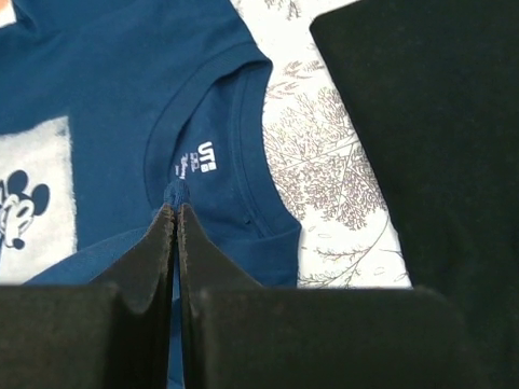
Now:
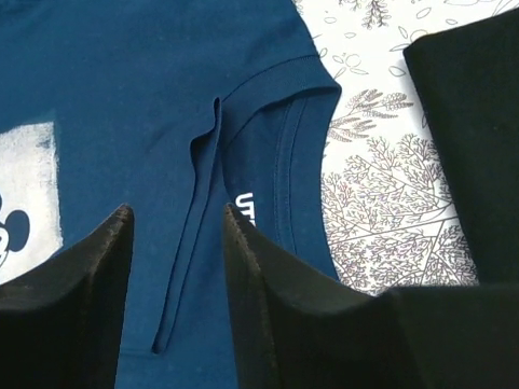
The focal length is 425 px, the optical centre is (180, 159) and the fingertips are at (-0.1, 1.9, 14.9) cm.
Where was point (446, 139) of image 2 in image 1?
[341, 80]
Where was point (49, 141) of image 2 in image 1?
[65, 130]
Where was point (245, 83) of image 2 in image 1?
[203, 66]
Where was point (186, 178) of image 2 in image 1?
[164, 139]
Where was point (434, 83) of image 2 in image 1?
[328, 44]
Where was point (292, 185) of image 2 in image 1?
[242, 135]
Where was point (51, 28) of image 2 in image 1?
[66, 50]
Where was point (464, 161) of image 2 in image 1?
[352, 91]
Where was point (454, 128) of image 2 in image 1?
[343, 71]
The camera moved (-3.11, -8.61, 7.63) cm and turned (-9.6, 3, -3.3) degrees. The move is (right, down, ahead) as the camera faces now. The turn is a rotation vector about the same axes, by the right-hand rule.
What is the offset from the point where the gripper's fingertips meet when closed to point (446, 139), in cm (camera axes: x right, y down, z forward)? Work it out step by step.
Same point in image 1: (341, 80)
Lens distortion: small
Corrected for the turn = (341, 80) rotated by (9.6, -3, 3.3) degrees = (329, 15)
Shift in y = 15 - 139 = -124 px
Pixels from centre = 15 - 159 = -144 px
Depth = (focal length * move down - pixels from centre * move ahead) / shift = (425 * (-8.61) - (-144) * 7.63) / (-124) = (-3659.25 - (-1098.72)) / (-124) = -2560.53 / (-124) = 20.6 cm
Right of the camera = (x - centre x) * depth / focal length = (446 - 180) * 20.6 / 425 = 12.9 cm
Down from the camera = (y - centre y) * depth / focal length = (139 - 159) * 20.6 / 425 = -1.0 cm
From the fingertips = (right, down, depth) - fingertips = (12.9, -1.0, 20.6) - (-0.1, 1.9, 14.9) = (13.0, -2.9, 5.7) cm
Would closing now pinch that exact spot? no
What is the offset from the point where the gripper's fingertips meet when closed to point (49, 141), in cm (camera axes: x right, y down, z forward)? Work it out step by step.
Same point in image 1: (65, 130)
Lens distortion: small
Corrected for the turn = (65, 130) rotated by (9.6, -3, 3.3) degrees = (41, 48)
Shift in y = 48 - 141 = -93 px
Pixels from centre = 48 - 159 = -111 px
Depth = (focal length * move down - pixels from centre * move ahead) / shift = (425 * (-8.61) - (-111) * 7.63) / (-93) = (-3659.25 - (-846.93)) / (-93) = -2812.32 / (-93) = 30.2 cm
Right of the camera = (x - centre x) * depth / focal length = (49 - 180) * 30.2 / 425 = -9.3 cm
Down from the camera = (y - centre y) * depth / focal length = (141 - 159) * 30.2 / 425 = -1.3 cm
From the fingertips = (right, down, depth) - fingertips = (-9.3, -1.3, 30.2) - (-0.1, 1.9, 14.9) = (-9.2, -3.2, 15.3) cm
Would closing now pinch that exact spot? no
